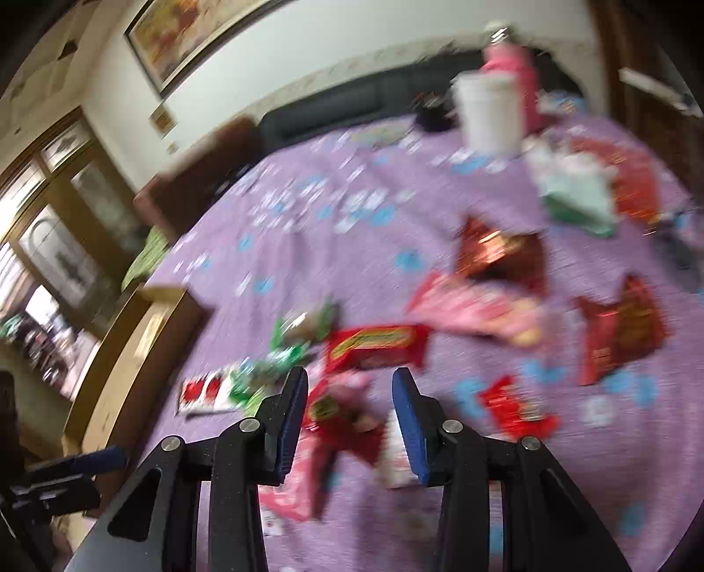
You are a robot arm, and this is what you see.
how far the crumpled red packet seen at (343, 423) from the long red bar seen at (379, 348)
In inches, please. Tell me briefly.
Around 2.0 inches.
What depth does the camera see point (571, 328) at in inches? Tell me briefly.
Its depth is about 4.8 inches.
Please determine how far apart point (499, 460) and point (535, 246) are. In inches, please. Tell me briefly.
~5.6 inches
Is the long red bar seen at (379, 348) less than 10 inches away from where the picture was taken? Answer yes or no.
Yes
